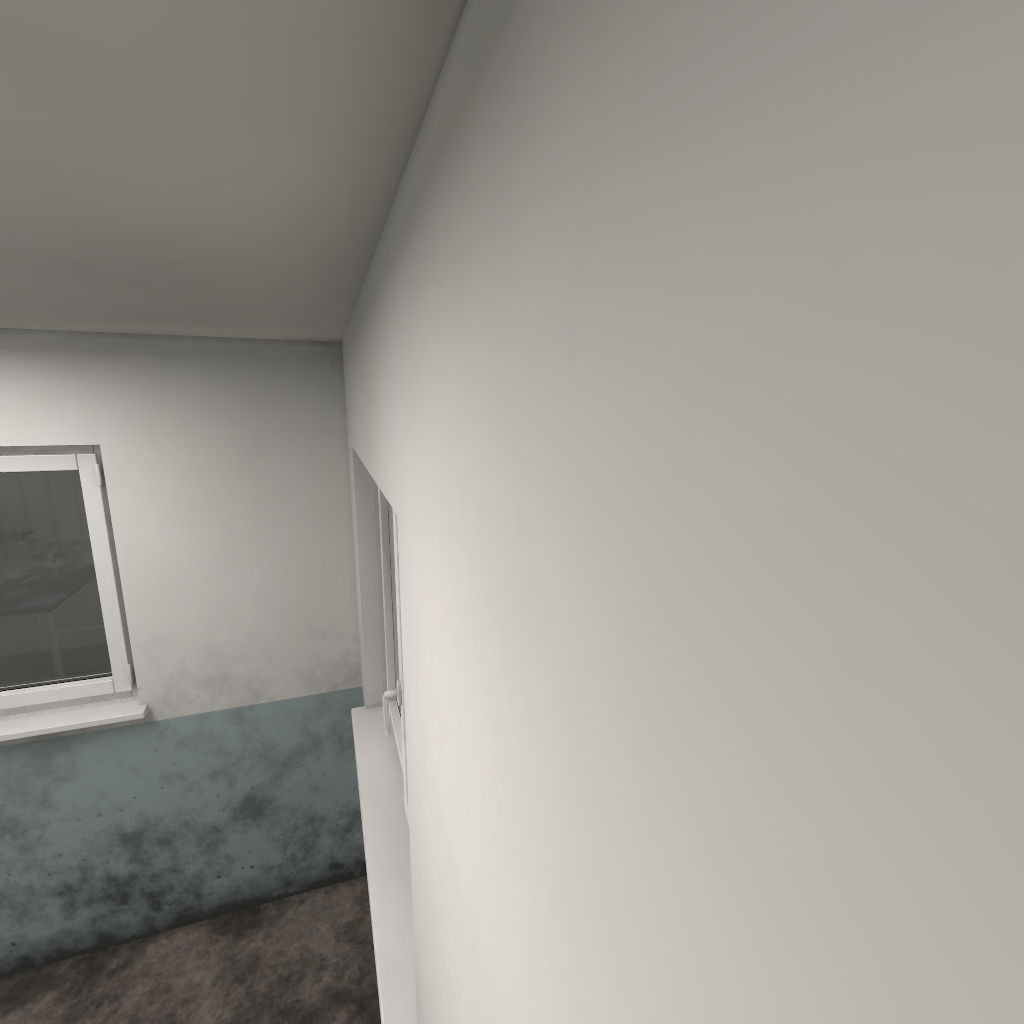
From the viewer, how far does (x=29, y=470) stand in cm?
194.5

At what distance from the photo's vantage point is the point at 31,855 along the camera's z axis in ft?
7.036

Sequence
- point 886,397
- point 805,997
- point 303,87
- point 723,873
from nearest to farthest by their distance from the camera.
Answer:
point 886,397, point 805,997, point 723,873, point 303,87

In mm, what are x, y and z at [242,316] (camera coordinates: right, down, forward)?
(-773, -560, 1509)

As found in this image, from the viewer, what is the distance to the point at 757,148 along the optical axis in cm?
11.9

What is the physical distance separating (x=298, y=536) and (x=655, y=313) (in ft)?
7.555

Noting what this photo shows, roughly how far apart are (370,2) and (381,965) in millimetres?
1590

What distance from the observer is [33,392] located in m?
1.855

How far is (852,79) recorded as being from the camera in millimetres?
98

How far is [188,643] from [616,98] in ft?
8.310

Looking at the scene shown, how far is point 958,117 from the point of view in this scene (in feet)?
0.270

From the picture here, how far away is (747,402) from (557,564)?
12.8 cm

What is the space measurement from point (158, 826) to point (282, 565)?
4.163ft

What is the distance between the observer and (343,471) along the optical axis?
2257 mm

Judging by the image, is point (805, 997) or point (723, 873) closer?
point (805, 997)

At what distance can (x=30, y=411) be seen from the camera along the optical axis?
186.2 centimetres

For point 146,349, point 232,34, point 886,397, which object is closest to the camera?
point 886,397

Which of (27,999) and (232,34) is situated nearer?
(232,34)

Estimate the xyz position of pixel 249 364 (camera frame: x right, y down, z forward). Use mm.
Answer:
(-1027, -577, 2060)

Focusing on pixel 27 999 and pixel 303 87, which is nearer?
pixel 303 87

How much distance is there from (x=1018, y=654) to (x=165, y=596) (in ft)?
8.328

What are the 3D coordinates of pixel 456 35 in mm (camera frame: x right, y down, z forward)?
(-36, -306, 338)

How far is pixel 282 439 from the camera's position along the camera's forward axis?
215.2cm
